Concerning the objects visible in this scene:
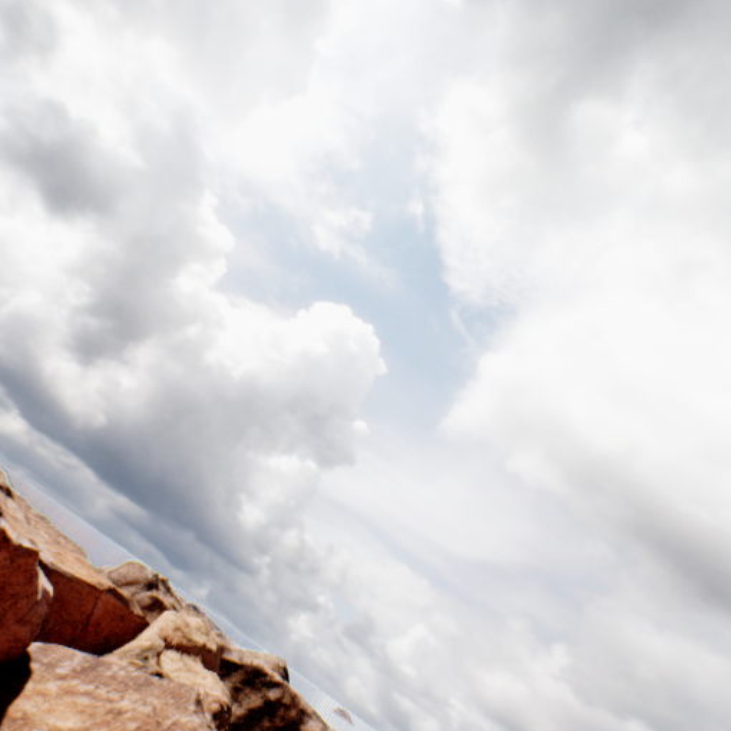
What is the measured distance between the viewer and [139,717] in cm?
2105

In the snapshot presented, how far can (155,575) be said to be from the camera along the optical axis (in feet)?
180

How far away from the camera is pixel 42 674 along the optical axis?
22048 mm

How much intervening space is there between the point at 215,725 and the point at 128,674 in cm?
1274

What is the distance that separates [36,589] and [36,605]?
1565 mm

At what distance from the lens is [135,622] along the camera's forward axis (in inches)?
1461

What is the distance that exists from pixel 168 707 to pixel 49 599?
8.24m

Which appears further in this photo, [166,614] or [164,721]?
[166,614]

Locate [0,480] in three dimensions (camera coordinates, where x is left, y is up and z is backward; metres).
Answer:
(34.64, -10.78, -41.59)

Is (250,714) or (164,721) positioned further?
(250,714)

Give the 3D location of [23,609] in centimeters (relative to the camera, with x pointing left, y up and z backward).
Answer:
(1605, -1131, -2104)

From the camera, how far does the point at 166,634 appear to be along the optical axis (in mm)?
37501

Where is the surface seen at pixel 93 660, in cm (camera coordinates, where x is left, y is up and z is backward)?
(1449, -1543, -2431)

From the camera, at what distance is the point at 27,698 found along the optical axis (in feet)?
66.4

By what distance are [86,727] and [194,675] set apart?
1815 cm

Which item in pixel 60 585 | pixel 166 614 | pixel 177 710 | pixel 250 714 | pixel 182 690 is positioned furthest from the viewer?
pixel 250 714

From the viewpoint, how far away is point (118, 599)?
1406 inches

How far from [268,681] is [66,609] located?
22.8m

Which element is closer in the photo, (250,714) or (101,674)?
(101,674)

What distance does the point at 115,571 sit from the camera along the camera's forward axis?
53.7 m

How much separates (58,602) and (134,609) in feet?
22.9

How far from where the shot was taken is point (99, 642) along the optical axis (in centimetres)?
3455

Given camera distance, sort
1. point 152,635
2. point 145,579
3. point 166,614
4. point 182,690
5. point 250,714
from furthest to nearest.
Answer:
point 145,579
point 250,714
point 166,614
point 152,635
point 182,690
